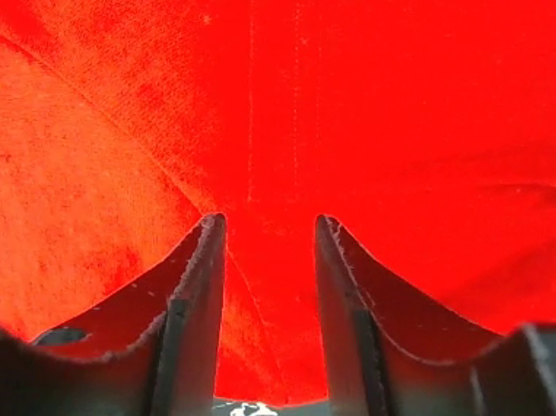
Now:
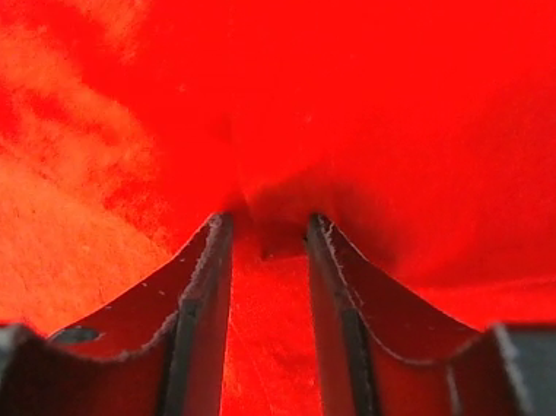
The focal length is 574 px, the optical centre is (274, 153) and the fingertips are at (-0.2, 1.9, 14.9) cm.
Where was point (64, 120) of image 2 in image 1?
[104, 48]
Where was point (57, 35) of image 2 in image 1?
out of view
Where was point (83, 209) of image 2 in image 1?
[109, 134]
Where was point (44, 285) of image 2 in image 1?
[67, 207]
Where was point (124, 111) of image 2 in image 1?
[155, 43]
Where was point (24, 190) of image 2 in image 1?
[58, 116]
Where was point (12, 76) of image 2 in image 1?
[64, 9]
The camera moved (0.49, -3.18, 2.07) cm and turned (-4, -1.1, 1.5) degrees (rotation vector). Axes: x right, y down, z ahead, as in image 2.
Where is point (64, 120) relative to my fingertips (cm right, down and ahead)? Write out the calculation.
In image 1: (104, 48)
Lens distortion: small
Corrected for the turn = (104, 48) rotated by (4, 1.1, -1.5) degrees = (110, 11)
Parallax in y = 11 - 120 = -109 px
Pixels from centre = 11 - 153 = -142 px
Depth = (focal length * move down - pixels from centre * move ahead) / parallax = (574 * (-3.18) - (-142) * 2.07) / (-109) = (-1825.32 - (-293.94)) / (-109) = -1531.38 / (-109) = 14.0 cm
Right of the camera = (x - centre x) * depth / focal length = (64 - 274) * 14.0 / 574 = -5.1 cm
Down from the camera = (y - centre y) * depth / focal length = (120 - 153) * 14.0 / 574 = -0.8 cm
From the fingertips = (right, down, depth) - fingertips = (-5.1, -0.8, 14.0) - (-0.2, 1.9, 14.9) = (-4.9, -2.7, -0.9) cm
Between the fingers? no
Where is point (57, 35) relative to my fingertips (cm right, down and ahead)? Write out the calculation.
In image 1: out of view, so can't triangulate
Depth by eye: about 13.3 cm
Right of the camera = (x - centre x) * depth / focal length = (57 - 274) * 13.3 / 574 = -5.0 cm
Down from the camera = (y - centre y) * depth / focal length = (35 - 153) * 13.3 / 574 = -2.7 cm
From the fingertips = (right, down, depth) - fingertips = (-5.0, -2.7, 13.3) - (-0.2, 1.9, 14.9) = (-4.8, -4.6, -1.6) cm
Between the fingers? no
